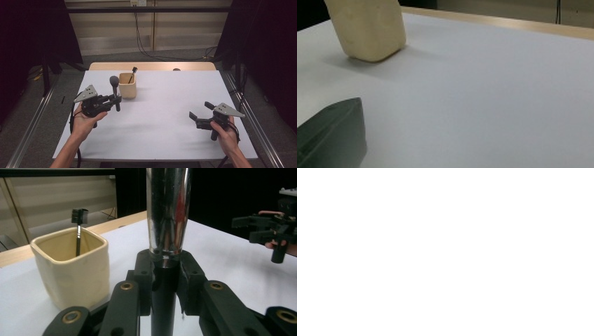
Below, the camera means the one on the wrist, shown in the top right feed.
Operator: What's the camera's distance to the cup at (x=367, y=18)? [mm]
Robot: roughly 345 mm
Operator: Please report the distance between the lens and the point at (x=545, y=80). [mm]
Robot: roughly 289 mm
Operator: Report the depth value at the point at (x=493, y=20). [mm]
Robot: roughly 542 mm
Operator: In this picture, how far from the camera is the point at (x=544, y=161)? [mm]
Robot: roughly 195 mm
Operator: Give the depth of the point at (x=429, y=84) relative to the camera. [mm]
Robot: roughly 316 mm
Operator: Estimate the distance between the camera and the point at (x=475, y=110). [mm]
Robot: roughly 261 mm
